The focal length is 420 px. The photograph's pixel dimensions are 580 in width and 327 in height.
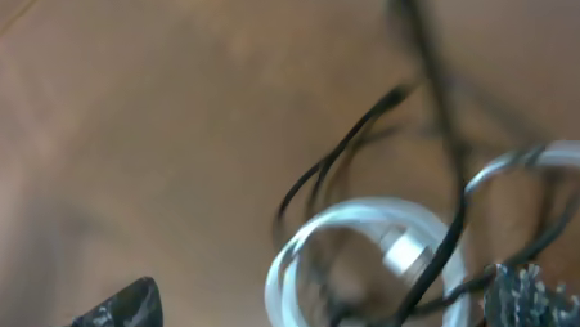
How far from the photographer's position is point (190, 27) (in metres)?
0.461

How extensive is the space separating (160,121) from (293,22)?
158 mm

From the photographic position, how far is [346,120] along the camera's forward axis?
1.012ft

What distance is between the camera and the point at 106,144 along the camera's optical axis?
16.98 inches

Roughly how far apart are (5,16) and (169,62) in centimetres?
44.0

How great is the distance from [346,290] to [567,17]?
230 mm

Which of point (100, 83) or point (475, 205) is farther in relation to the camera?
point (100, 83)

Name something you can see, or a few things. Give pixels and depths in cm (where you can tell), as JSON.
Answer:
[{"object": "black strand", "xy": [423, 57]}, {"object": "white coil", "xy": [365, 276], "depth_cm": 24.8}]

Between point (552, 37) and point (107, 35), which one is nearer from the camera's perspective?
point (552, 37)

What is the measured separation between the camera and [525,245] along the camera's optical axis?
216 mm

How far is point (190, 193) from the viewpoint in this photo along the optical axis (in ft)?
1.135

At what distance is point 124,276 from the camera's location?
0.337m

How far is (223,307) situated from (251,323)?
0.026m

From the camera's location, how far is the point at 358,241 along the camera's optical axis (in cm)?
26.1

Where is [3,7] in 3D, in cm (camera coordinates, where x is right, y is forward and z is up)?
(-45.9, 69.4, 25.1)

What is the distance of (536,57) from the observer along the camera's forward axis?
0.262m

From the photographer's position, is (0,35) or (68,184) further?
(0,35)

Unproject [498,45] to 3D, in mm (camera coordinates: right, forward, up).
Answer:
(144, 278, 81)
